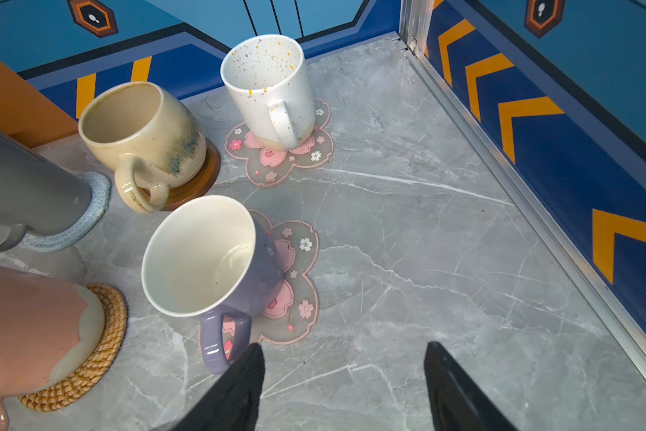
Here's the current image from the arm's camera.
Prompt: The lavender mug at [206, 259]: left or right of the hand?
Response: Left

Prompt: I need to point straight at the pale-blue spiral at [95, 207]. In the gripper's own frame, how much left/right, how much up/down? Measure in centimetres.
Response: Left 32.1cm, down 4.5cm

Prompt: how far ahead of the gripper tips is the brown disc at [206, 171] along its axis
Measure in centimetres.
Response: 24.2cm

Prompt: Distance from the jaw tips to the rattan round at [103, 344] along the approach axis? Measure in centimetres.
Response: 10.1cm

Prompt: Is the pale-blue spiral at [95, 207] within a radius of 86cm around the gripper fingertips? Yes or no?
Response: Yes

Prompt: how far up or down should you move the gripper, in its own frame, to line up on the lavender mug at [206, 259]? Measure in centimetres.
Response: Down 6.1cm

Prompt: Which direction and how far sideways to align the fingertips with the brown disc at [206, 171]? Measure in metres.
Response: Left 0.179m

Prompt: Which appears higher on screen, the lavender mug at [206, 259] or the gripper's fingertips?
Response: The lavender mug at [206, 259]

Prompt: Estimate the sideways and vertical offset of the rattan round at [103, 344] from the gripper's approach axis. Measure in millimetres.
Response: Left 240mm, down 128mm

